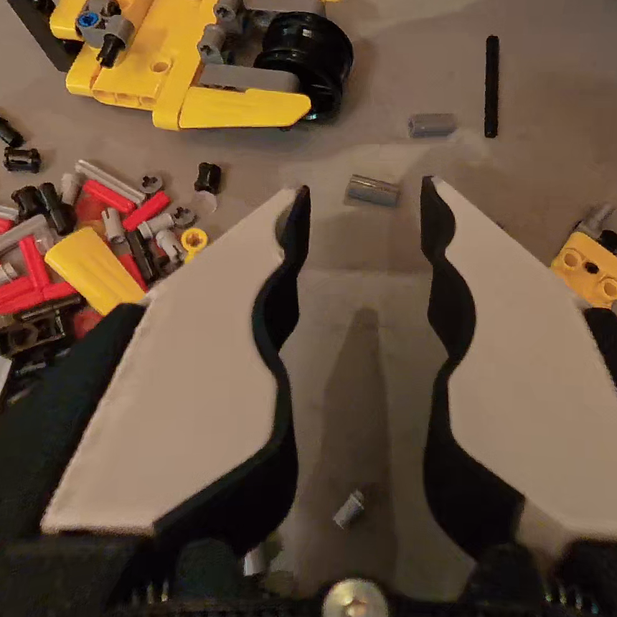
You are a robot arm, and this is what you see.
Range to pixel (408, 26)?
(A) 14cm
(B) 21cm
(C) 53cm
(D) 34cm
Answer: (B) 21cm
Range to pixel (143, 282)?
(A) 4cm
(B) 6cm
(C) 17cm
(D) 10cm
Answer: (C) 17cm
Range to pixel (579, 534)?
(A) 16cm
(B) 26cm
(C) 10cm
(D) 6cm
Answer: (D) 6cm
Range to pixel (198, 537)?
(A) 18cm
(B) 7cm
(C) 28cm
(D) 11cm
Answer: (B) 7cm
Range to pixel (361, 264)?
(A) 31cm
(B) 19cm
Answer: (B) 19cm
